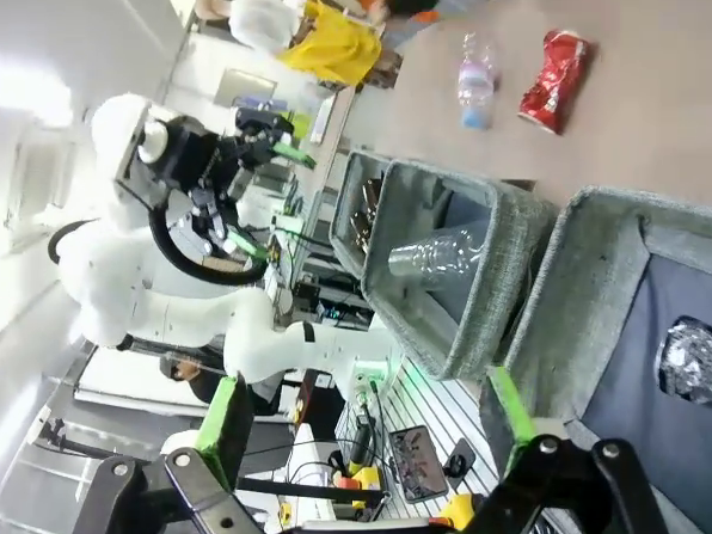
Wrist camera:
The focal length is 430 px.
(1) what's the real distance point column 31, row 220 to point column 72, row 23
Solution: 143.6 centimetres.
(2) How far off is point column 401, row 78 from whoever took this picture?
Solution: 102.2 centimetres.
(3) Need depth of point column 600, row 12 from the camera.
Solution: 39.9 centimetres.
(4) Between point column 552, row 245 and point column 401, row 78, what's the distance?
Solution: 84.3 centimetres.
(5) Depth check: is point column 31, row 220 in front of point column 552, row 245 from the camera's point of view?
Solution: Nope.
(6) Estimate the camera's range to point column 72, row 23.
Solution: 217.3 centimetres.
